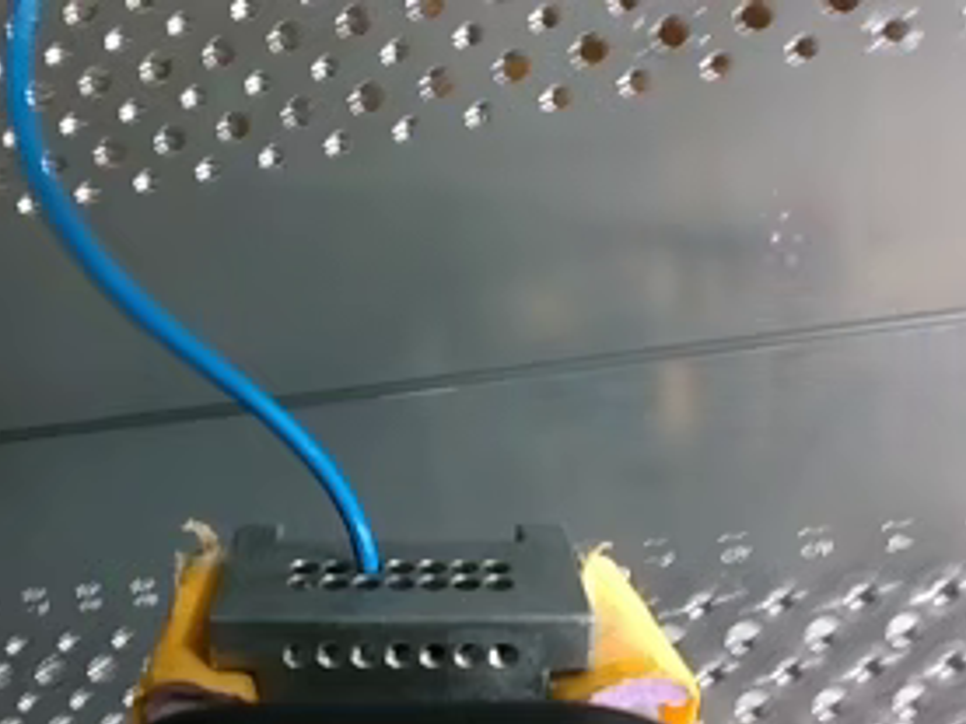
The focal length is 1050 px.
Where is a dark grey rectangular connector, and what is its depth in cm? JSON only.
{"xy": [453, 627], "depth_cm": 10.8}
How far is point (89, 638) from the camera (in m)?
0.34
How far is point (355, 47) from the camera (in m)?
0.28
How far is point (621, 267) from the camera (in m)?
0.28
